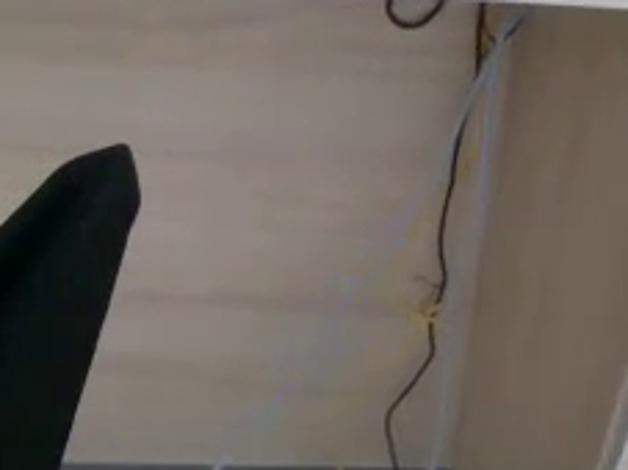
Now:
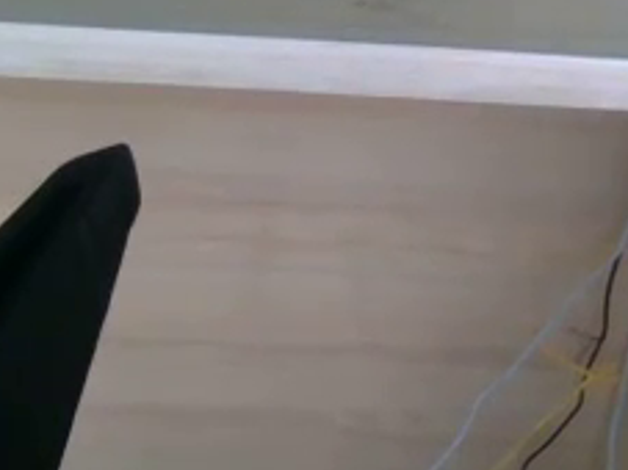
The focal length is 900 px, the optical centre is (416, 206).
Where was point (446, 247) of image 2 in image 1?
[277, 192]
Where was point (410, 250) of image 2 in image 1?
[243, 194]
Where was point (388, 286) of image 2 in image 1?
[228, 230]
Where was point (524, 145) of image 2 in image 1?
[335, 90]
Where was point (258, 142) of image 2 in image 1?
[81, 86]
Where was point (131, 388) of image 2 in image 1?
out of view
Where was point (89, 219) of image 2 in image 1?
on the gripper
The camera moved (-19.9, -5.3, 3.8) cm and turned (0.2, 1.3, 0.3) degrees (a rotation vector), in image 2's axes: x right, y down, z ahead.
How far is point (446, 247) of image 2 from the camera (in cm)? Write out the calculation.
Same point in image 1: (277, 192)
Lens distortion: small
With the camera's turn undone = (277, 192) rotated by (-0.2, -1.3, -0.3) degrees = (256, 196)
Parallax in x = 256 - 446 = -190 px
Pixels from centre = 256 - 416 = -160 px
Depth = (focal length · move right - pixels from centre · move ahead) / parallax = (900 · (-19.9) - (-160) · 3.8) / (-190) = (-17910 - (-608)) / (-190) = -17302 / (-190) = 91.1 cm
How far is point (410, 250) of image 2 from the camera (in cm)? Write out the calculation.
Same point in image 1: (243, 194)
Lens distortion: small
With the camera's turn undone = (243, 194) rotated by (-0.2, -1.3, -0.3) degrees = (222, 198)
Parallax in x = 222 - 410 = -188 px
Pixels from centre = 222 - 416 = -194 px
Depth = (focal length · move right - pixels from centre · move ahead) / parallax = (900 · (-19.9) - (-194) · 3.8) / (-188) = (-17910 - (-737.2)) / (-188) = -17172.8 / (-188) = 91.3 cm
